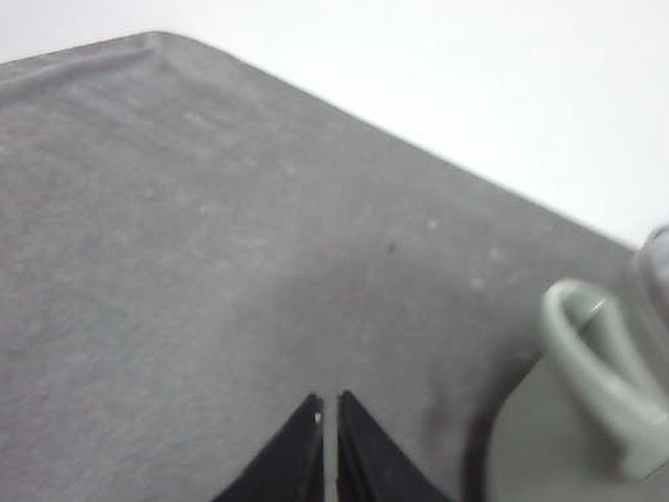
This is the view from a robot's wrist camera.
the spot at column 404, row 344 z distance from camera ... 38.7 centimetres
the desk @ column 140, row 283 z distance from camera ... 33.6 centimetres
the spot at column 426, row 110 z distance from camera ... 72.0 centimetres
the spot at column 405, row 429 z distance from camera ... 32.3 centimetres
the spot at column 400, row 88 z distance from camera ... 71.5 centimetres
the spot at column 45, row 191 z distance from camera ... 37.2 centimetres
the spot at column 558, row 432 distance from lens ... 24.1 centimetres
